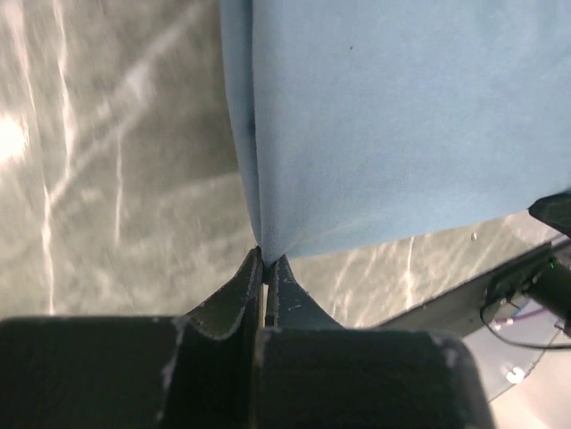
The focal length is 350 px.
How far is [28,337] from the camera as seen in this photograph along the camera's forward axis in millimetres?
33

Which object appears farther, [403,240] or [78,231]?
[403,240]

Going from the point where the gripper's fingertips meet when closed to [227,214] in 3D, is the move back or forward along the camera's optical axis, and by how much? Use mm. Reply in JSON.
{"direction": "forward", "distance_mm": 53}

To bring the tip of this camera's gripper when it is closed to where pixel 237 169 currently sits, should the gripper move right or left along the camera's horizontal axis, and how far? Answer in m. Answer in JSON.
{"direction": "left", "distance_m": 0.019}

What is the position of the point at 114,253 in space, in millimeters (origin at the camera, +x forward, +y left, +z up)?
(182, 89, -19)

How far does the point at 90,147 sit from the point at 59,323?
13.9cm

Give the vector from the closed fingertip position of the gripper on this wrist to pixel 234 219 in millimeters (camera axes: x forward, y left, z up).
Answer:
(57, 24, 16)

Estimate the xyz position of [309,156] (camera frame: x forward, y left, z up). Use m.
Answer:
(0.177, -0.013, 0.030)

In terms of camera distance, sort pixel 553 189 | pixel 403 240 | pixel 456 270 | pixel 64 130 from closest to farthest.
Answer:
pixel 64 130
pixel 553 189
pixel 403 240
pixel 456 270

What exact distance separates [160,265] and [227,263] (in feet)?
0.135

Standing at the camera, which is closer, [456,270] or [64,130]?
[64,130]

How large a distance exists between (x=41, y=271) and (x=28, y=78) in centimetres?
9.1

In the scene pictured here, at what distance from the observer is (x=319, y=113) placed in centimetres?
17.2

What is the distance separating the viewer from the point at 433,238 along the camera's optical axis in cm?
32.1

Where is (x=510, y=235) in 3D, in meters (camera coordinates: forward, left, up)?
(0.401, -0.263, -0.022)

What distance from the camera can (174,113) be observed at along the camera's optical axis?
160 mm

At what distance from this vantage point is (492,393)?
80.7 cm

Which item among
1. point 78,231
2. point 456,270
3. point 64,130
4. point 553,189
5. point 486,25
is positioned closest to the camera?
point 64,130

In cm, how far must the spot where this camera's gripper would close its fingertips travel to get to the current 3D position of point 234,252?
7.5

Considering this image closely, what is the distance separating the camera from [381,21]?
0.166 m

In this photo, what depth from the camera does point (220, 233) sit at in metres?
0.207

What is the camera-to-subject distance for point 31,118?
13.6 centimetres

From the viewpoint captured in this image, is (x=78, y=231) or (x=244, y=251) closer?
(x=78, y=231)

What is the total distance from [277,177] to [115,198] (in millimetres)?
79

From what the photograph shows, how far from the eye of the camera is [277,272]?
0.376 ft

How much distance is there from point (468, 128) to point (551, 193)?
0.096 meters

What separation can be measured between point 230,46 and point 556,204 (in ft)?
0.825
